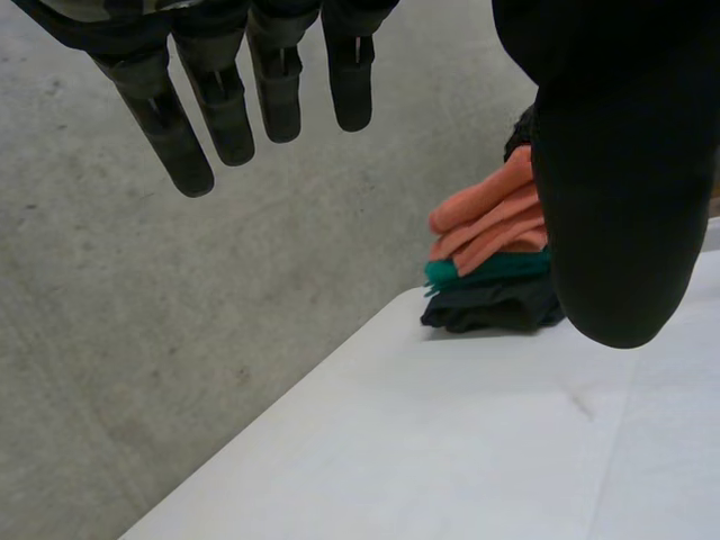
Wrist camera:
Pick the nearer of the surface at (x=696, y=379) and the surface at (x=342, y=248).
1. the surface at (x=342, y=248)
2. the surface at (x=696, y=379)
2
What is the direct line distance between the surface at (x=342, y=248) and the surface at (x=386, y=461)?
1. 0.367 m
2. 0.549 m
2
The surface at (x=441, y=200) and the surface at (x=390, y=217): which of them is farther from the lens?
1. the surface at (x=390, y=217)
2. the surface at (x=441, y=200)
2
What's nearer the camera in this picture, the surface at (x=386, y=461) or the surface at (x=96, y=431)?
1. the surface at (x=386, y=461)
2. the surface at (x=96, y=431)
1
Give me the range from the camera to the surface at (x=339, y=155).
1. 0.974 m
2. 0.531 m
1
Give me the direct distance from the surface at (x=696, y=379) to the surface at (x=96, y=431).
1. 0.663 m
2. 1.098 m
1
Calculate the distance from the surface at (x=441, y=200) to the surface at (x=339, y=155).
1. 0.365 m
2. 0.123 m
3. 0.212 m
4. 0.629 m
1
